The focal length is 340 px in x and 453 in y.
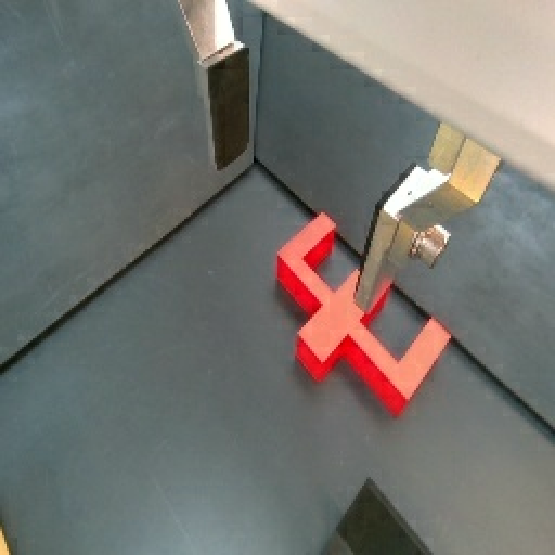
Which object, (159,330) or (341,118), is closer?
(159,330)

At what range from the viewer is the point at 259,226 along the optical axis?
39.8 cm

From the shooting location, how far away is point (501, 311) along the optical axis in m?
0.304

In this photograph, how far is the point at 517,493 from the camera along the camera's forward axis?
26.8cm

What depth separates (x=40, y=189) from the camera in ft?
1.025

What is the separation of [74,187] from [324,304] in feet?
0.834

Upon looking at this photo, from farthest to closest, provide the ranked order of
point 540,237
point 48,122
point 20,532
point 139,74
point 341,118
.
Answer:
1. point 341,118
2. point 139,74
3. point 48,122
4. point 540,237
5. point 20,532

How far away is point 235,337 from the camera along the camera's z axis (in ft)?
1.083

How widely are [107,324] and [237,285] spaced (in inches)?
5.20

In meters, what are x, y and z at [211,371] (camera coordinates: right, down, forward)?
(-0.055, 0.063, 0.313)

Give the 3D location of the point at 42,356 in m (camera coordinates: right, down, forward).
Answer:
(-0.215, 0.054, 0.317)

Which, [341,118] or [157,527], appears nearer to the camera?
[157,527]

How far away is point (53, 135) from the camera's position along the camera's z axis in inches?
12.38

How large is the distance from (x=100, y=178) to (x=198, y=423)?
0.207 meters

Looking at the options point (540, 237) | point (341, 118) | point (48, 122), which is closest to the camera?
point (540, 237)

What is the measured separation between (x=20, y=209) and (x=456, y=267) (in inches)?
16.05

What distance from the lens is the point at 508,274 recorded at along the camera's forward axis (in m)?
0.302

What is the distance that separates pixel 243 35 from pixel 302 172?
0.148 m

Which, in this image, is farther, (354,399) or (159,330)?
(159,330)

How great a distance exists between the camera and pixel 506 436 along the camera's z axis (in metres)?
0.289

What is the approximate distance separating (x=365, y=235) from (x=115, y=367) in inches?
10.62

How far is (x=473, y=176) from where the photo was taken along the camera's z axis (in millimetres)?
91

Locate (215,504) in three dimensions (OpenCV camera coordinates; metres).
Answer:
(-0.043, 0.130, 0.262)
